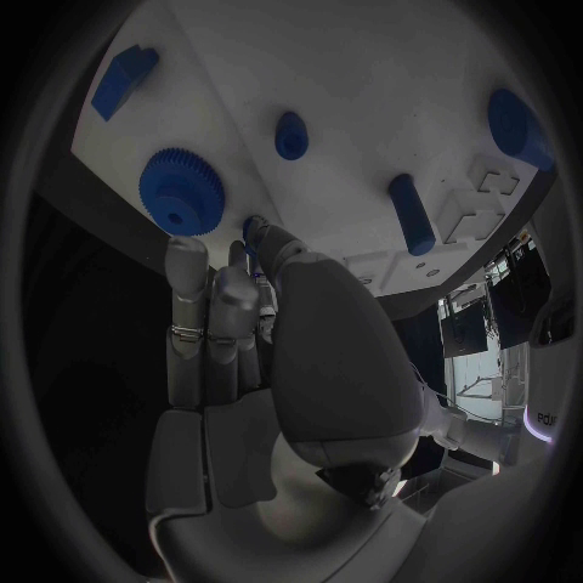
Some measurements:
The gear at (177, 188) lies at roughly 8 cm from the camera.
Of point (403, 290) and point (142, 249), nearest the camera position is point (142, 249).
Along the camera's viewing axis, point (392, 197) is 8 cm out.
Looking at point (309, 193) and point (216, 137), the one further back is point (309, 193).
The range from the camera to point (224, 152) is 8 cm.
